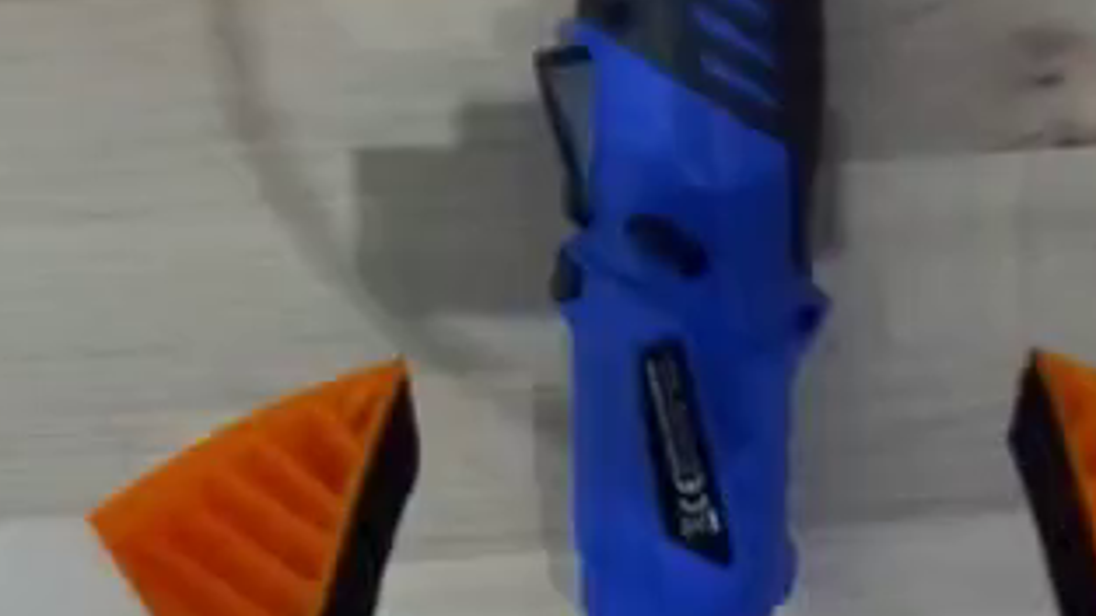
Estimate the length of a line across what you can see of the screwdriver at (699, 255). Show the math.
Physical size ≈ 5.0 cm
Opposite edges: (558, 255), (810, 255)
Apparent size = 810 - 558 = 252 px
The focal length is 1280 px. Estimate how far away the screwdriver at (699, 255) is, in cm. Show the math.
Distance = focal length × physical size / apparent size = 1280 × 5.0 / 252 = 25.4 cm
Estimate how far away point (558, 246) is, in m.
0.26
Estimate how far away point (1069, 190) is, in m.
0.29
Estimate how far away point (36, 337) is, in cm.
28.2
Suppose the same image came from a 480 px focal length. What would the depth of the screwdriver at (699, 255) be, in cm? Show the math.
Distance = focal length × physical size / apparent size = 480 × 5.0 / 252 = 9.5 cm
